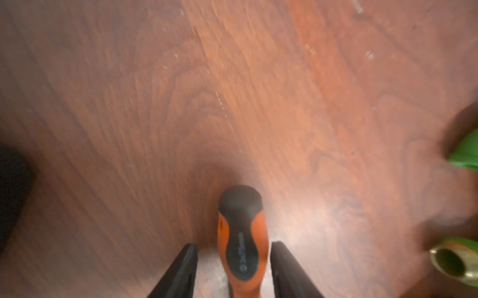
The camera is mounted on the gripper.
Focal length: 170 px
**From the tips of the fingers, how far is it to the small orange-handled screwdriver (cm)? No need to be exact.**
2 cm

